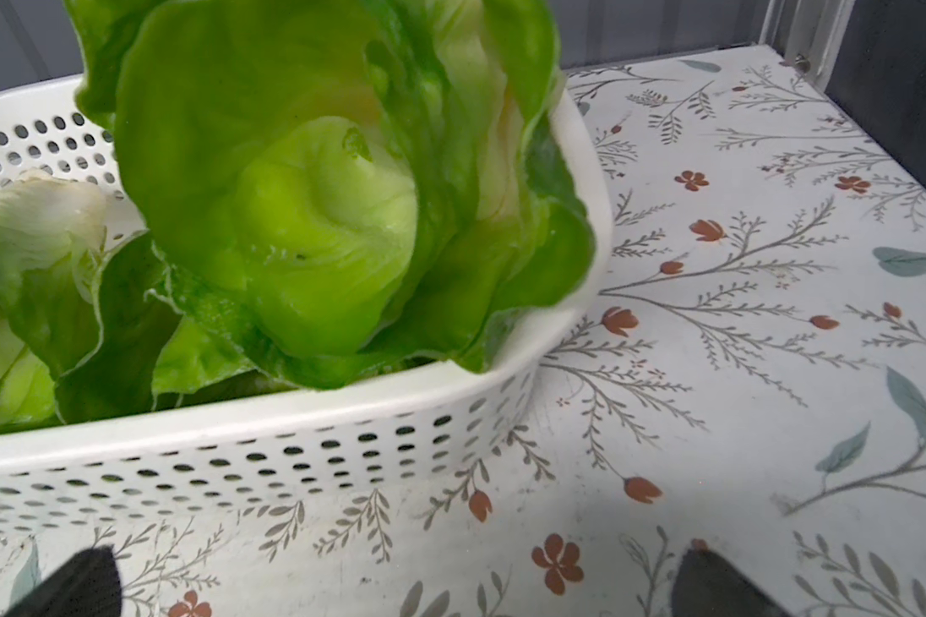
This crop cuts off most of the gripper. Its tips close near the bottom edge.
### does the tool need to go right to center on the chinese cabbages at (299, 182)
No

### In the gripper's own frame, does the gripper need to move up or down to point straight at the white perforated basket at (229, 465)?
Down

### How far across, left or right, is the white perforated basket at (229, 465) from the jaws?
5.4 cm left

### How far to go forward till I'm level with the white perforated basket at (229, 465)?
Roughly 6.7 cm

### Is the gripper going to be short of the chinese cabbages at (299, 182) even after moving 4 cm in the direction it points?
Yes

